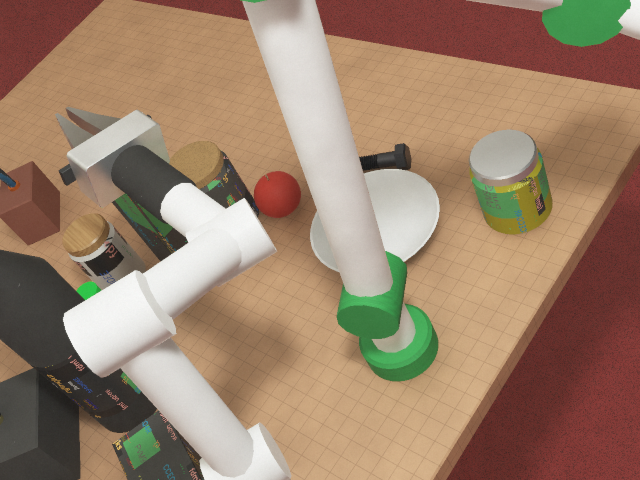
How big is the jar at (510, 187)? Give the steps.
Actual size ≈ 11.7 cm
Edge pixels: (497, 131), (522, 232)
Size in pixels = √((522 − 497)² + (232 − 131)²) = 104 px
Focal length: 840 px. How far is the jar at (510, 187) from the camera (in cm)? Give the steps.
Distance = focal length × actual size ÷ size in pixels = 840 × 11.7 ÷ 104 = 94.5 cm
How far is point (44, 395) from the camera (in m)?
0.97
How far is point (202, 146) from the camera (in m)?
1.07
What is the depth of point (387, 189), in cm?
106.2
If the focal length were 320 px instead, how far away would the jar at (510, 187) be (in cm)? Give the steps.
Distance = focal length × actual size ÷ size in pixels = 320 × 11.7 ÷ 104 = 36.0 cm
